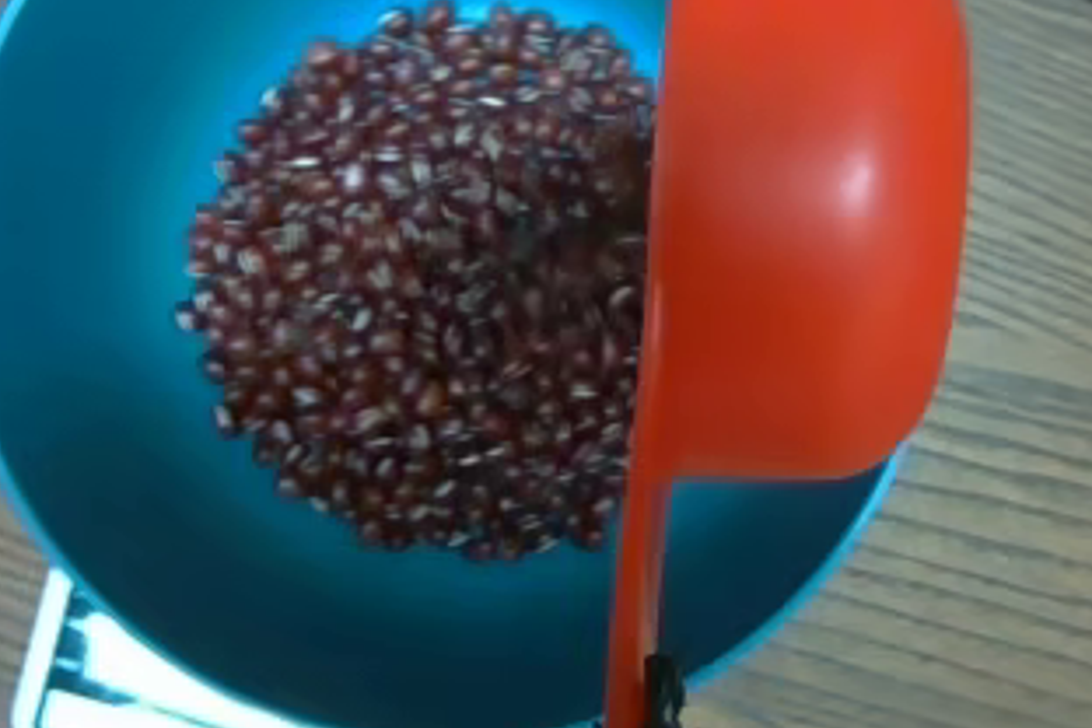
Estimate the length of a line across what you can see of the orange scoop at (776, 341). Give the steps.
True size ≈ 2.8 cm
Edge pixels: (645, 329), (941, 357)
Size in the image = √((941 − 645)² + (357 − 329)²) = 297 px
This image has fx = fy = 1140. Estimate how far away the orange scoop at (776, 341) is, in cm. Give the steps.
Depth = focal length × true size ÷ size in the image = 1140 × 2.8 ÷ 297 = 10.7 cm
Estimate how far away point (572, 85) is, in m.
0.240
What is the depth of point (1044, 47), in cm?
30.3
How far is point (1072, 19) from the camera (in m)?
0.303
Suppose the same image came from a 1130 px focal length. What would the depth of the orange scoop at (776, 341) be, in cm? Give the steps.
Depth = focal length × true size ÷ size in the image = 1130 × 2.8 ÷ 297 = 10.7 cm
